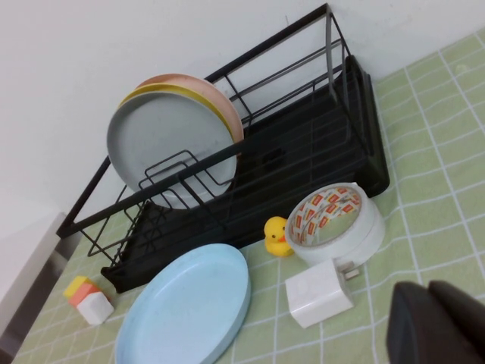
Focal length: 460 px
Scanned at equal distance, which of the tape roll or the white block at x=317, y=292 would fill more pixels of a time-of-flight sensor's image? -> The tape roll.
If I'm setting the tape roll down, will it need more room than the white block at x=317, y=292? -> Yes.
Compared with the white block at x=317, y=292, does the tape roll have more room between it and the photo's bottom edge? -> Yes.
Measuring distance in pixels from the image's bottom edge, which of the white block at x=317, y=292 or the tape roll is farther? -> The tape roll.
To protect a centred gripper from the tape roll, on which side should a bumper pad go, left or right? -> Right.
